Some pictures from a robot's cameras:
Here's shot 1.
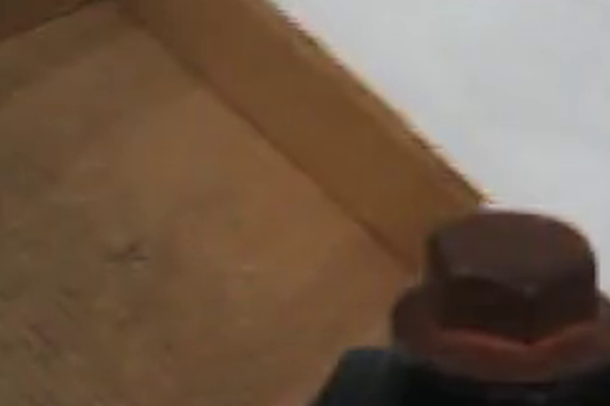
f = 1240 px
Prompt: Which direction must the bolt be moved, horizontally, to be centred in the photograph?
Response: left

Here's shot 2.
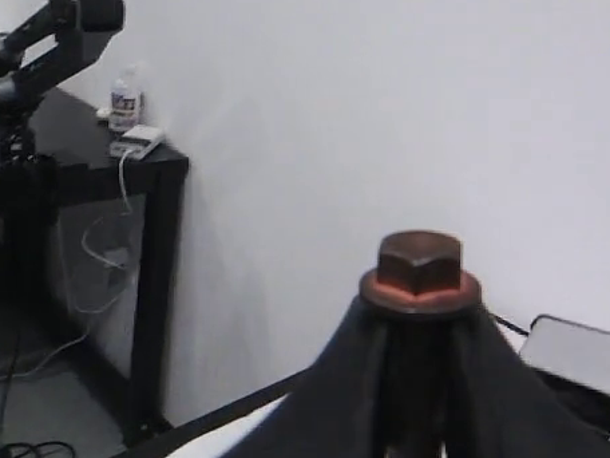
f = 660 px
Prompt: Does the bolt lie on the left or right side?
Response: right

